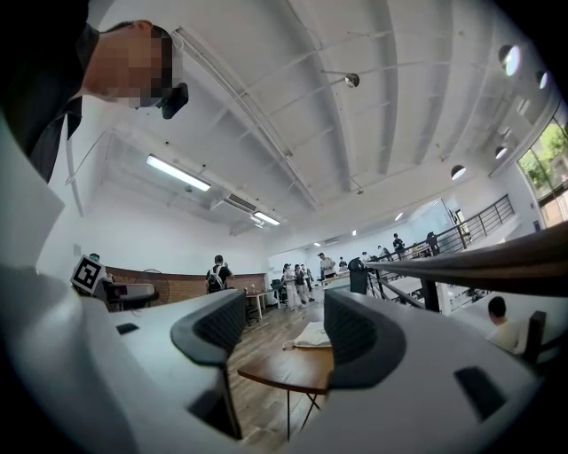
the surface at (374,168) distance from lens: 373 centimetres
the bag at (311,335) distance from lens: 60 centimetres
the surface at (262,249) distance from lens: 552 centimetres
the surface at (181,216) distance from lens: 305 centimetres
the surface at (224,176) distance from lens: 283 centimetres
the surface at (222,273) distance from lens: 231 centimetres
